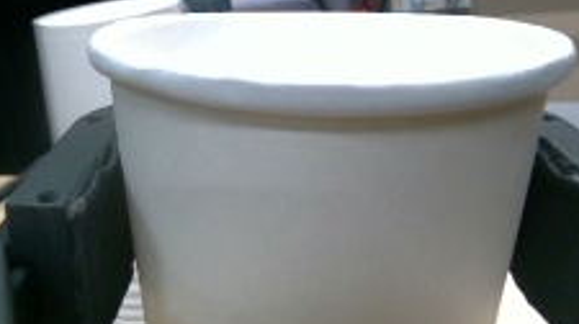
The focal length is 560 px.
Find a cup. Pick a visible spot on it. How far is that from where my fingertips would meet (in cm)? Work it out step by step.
Where the fingertips would meet: pixel (312, 153), depth ≈ 11.2 cm
Cup: pixel (328, 129), depth ≈ 5.7 cm
Forward = object depth − fingertip depth = 5.7 − 11.2 = -5.5 cm
Right of the fingertips ≈ -0.3 cm
Down from the fingertips ≈ -0.6 cm
Distance = √(forward² + right² + down²) = √((-5.5)² + (-0.3)² + (-0.6)²) = 5.5 cm
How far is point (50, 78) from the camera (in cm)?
20.1
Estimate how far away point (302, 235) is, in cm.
6.2
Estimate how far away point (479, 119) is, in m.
0.06
